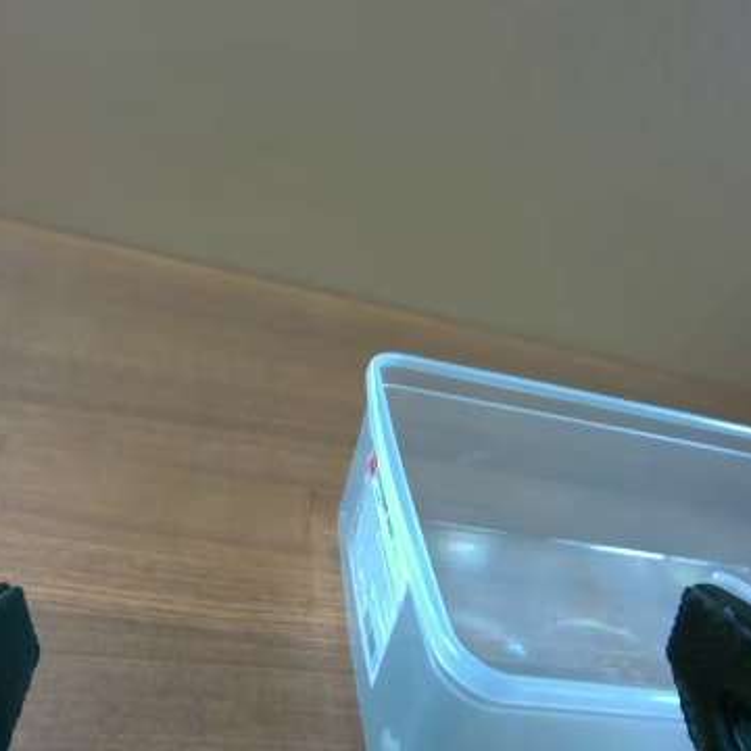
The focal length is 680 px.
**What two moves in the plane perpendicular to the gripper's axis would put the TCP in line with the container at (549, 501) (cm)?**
It's 11.0 centimeters to the right and 16.4 centimeters down.

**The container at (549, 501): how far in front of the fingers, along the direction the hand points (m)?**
I'd say 0.249 meters.

